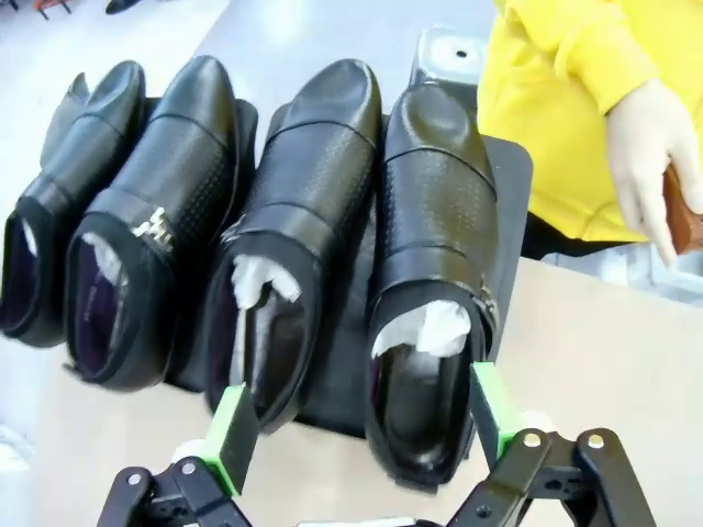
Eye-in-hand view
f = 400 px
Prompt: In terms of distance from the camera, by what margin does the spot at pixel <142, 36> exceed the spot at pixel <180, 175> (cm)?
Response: 158.5 centimeters

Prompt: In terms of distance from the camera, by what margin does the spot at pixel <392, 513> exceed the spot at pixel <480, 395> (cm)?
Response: 20.8 centimeters

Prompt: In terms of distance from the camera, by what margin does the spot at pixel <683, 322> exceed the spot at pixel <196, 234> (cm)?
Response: 8.6 centimeters

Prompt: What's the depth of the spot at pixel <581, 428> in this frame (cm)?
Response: 33.3 centimeters

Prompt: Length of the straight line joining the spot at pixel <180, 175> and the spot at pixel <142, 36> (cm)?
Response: 234.8 centimeters

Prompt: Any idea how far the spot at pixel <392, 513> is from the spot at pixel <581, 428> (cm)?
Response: 20.5 centimeters

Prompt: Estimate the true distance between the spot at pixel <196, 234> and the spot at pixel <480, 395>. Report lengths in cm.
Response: 21.9 centimeters

